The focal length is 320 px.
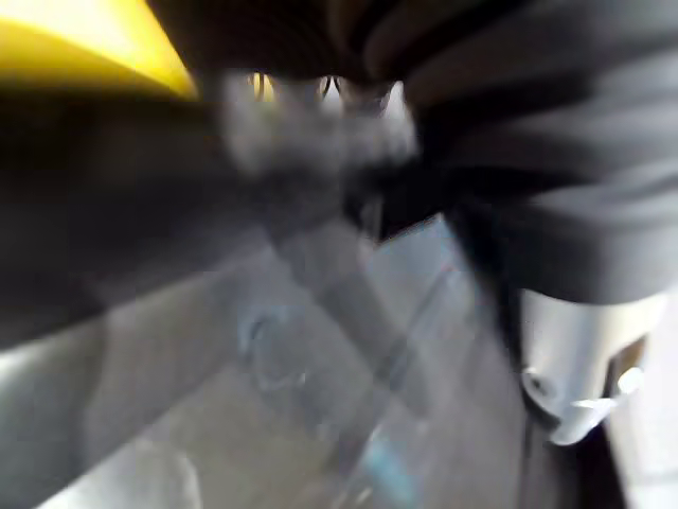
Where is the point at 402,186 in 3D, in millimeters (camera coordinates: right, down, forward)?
(17, -25, 102)

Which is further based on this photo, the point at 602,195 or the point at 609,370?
the point at 609,370

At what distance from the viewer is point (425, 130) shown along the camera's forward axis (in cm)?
6.2

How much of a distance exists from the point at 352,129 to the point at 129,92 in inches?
2.65

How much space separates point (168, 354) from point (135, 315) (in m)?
0.011

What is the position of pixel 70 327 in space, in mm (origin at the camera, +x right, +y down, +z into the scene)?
(-51, 12, 58)

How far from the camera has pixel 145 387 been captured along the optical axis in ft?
0.211

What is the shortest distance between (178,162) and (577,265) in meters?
0.099

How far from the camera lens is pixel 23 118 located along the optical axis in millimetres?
64

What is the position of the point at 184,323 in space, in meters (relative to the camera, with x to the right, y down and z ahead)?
(-0.038, 0.014, 0.075)

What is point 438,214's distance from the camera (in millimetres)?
102

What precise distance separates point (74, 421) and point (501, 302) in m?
0.096

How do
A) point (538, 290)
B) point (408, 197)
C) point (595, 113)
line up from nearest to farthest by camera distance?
1. point (595, 113)
2. point (538, 290)
3. point (408, 197)

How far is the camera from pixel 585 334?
76 mm

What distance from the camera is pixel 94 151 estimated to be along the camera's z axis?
71 mm

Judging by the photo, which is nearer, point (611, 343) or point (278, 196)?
point (611, 343)

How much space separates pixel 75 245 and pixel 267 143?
0.206 feet

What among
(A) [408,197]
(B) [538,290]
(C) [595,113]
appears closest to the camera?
(C) [595,113]

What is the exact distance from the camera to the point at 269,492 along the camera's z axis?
8.1 centimetres

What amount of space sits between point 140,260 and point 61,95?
1.53 inches

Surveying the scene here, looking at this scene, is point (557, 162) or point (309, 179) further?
point (309, 179)

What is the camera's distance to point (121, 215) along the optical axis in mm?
71

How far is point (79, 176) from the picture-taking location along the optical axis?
0.068 metres
